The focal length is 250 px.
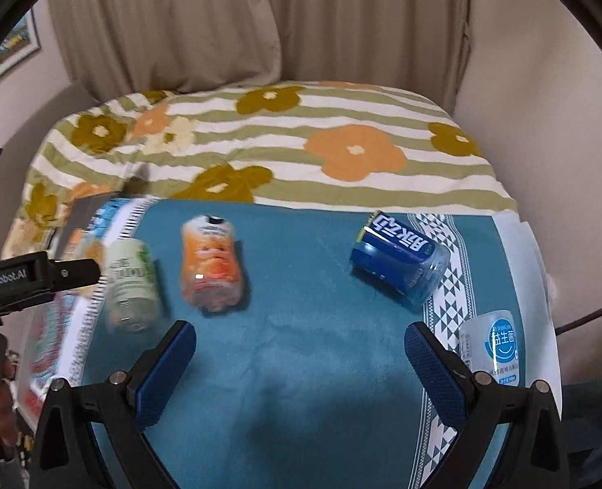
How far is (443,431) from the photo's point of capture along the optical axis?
16.0cm

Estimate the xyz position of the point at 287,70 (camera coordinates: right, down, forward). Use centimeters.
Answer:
(-6.7, -89.3, 105.2)

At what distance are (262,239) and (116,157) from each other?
3.026 ft

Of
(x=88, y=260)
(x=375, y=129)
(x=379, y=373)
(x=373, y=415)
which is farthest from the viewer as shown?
(x=375, y=129)

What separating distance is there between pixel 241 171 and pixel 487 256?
1.988 ft

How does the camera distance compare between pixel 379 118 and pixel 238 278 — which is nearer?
pixel 238 278

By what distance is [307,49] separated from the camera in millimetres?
956

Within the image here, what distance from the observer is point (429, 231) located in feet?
0.961

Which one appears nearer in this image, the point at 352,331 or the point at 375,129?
the point at 352,331

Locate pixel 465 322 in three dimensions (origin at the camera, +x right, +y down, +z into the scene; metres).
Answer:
(0.157, 0.072, 0.192)

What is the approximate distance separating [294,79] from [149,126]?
749 mm

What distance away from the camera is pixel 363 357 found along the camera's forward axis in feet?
0.700

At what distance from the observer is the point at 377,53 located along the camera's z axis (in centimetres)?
93.5

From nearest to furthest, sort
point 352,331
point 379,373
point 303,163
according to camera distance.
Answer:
point 379,373
point 352,331
point 303,163

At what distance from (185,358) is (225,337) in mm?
146

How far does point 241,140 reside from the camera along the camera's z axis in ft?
2.417

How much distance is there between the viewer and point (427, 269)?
197 millimetres

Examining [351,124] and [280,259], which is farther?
[351,124]

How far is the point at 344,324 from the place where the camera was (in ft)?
0.763

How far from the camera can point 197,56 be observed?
92.9 centimetres

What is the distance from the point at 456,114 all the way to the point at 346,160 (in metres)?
0.871

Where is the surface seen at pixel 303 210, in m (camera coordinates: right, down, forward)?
(0.003, -0.044, 0.324)

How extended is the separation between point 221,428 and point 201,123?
96.8cm
